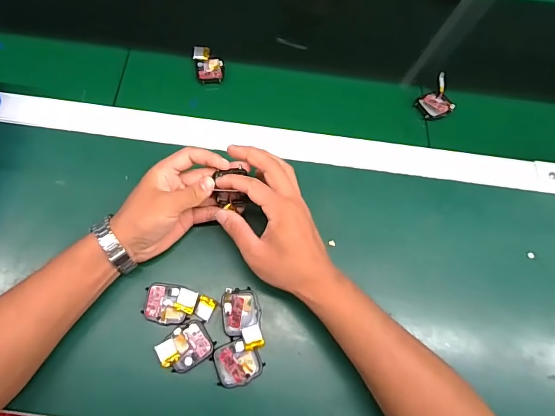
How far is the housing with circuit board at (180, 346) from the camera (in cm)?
38.0
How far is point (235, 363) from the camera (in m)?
0.375
